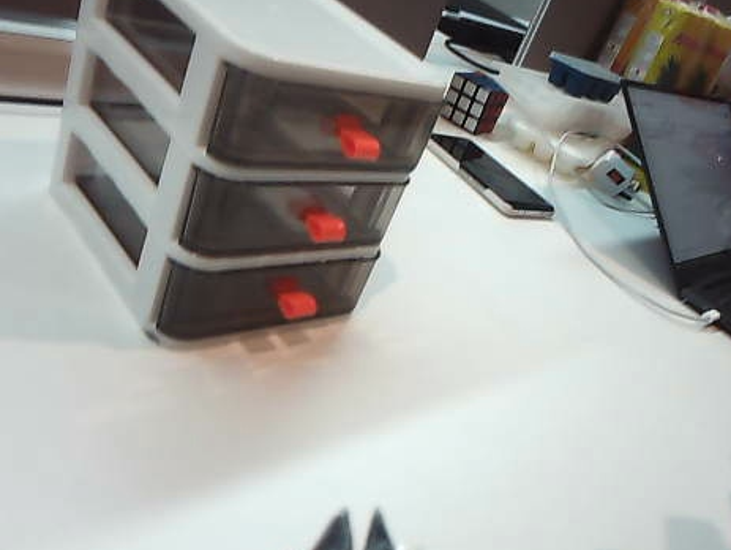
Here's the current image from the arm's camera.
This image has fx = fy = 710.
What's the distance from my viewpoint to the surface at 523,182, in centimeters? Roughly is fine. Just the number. 78
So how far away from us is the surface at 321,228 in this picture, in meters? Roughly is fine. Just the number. 0.37
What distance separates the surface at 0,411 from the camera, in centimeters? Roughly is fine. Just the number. 31
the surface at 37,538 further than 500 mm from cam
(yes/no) no
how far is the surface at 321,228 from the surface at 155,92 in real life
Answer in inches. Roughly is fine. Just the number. 4
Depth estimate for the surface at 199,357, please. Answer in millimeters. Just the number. 381
